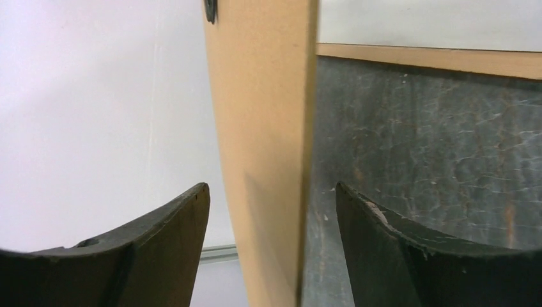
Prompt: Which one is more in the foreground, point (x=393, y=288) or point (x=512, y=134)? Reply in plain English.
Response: Of point (x=393, y=288) and point (x=512, y=134), the camera is closer to point (x=393, y=288).

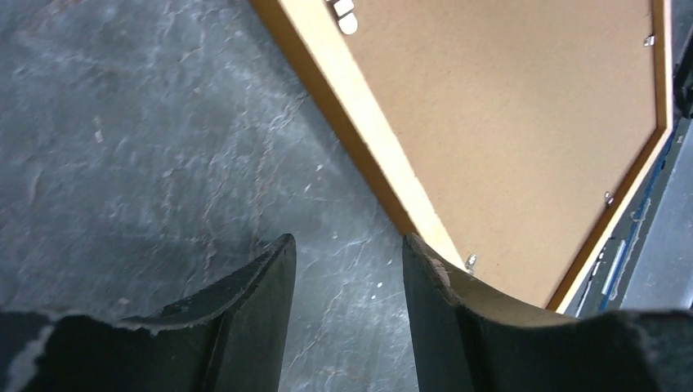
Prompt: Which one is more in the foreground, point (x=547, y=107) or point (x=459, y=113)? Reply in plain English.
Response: Of point (x=547, y=107) and point (x=459, y=113), the camera is closer to point (x=459, y=113).

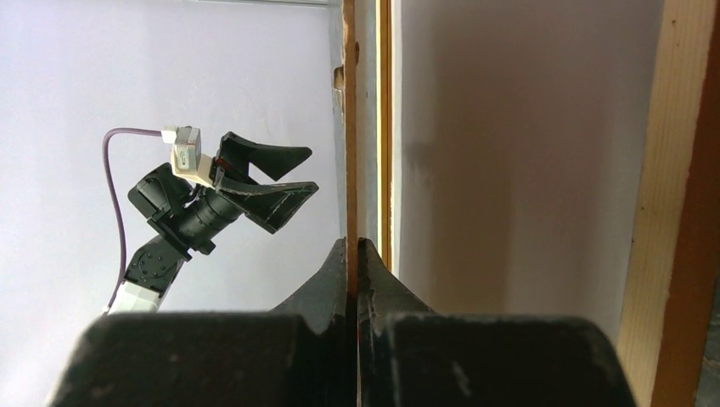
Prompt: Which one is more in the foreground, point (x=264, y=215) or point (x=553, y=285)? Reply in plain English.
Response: Of point (x=264, y=215) and point (x=553, y=285), the camera is closer to point (x=553, y=285).

